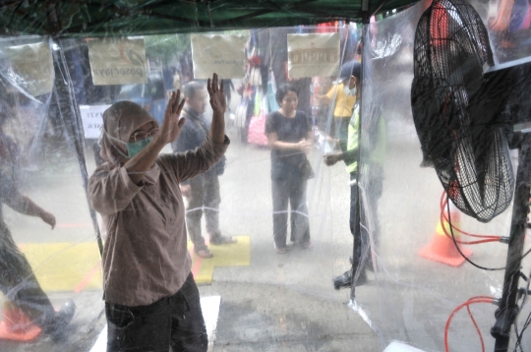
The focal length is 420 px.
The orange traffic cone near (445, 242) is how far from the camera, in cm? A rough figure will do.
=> About 363 cm.
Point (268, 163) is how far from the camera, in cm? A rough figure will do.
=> About 528 cm.
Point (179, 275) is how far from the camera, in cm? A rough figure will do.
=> About 348 cm.
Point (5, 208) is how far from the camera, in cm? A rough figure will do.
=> About 421 cm.
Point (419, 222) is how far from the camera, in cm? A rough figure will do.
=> About 398 cm.
